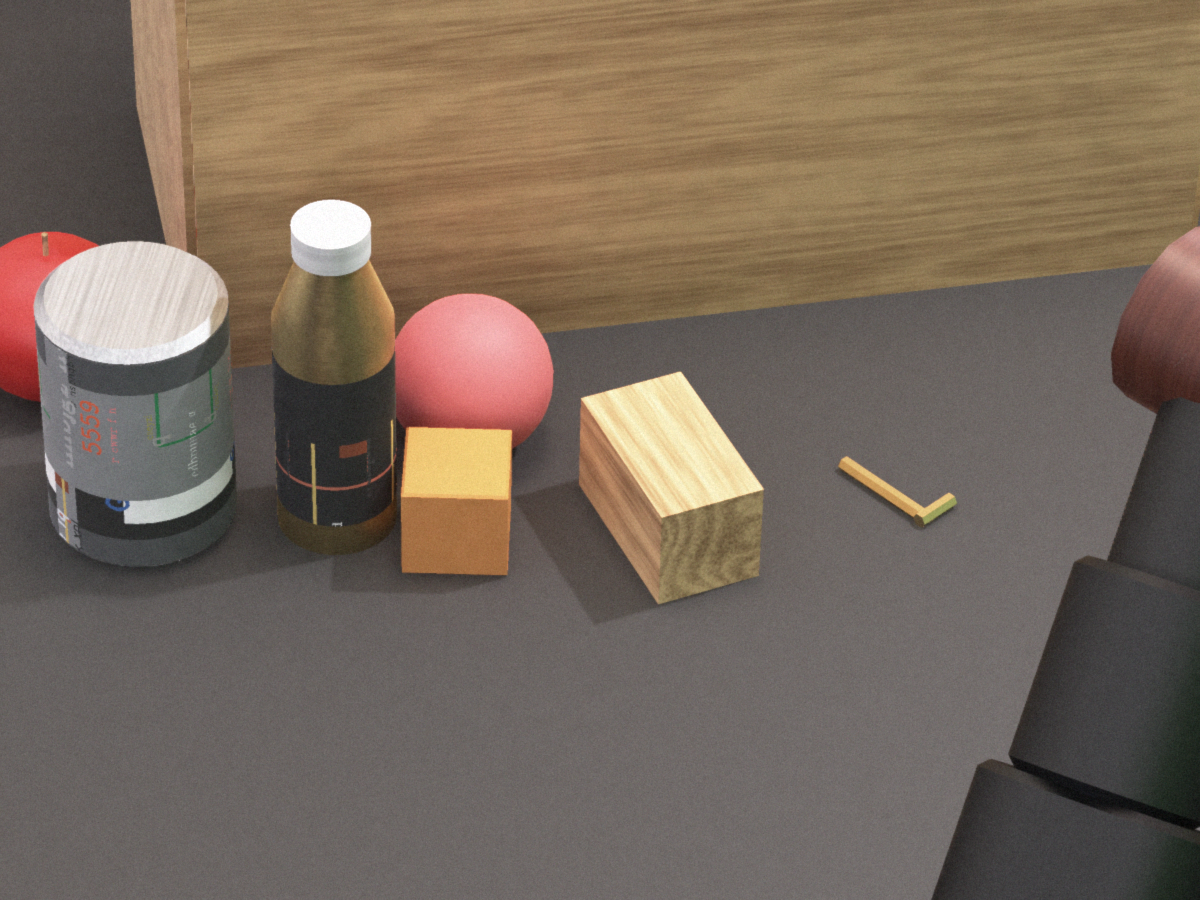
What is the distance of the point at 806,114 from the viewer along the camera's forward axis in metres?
1.851

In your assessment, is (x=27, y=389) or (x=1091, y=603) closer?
(x=1091, y=603)

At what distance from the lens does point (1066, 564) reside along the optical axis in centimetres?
179.5

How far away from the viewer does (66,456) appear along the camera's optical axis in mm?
1753

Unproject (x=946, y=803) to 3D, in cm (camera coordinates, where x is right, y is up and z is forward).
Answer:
(12.9, -13.1, 169.2)

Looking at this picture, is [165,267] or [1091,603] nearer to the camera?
[1091,603]

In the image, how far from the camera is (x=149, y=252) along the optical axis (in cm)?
175.6

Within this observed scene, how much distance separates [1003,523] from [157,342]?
1.143ft

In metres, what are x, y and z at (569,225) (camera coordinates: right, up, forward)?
(-0.012, 0.092, 1.864)

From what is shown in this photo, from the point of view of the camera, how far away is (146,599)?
1.768 meters

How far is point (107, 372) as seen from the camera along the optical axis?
5.623ft

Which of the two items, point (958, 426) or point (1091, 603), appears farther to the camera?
point (958, 426)

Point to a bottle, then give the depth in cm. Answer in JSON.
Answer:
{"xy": [334, 387], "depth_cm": 173.4}

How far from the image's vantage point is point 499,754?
5.601 feet

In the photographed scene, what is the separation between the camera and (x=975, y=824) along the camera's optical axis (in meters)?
1.315

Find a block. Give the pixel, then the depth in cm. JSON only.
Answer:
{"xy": [670, 487], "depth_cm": 175.6}

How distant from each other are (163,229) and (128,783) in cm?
33.3

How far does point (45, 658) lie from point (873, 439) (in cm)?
35.1

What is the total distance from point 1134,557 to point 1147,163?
618mm
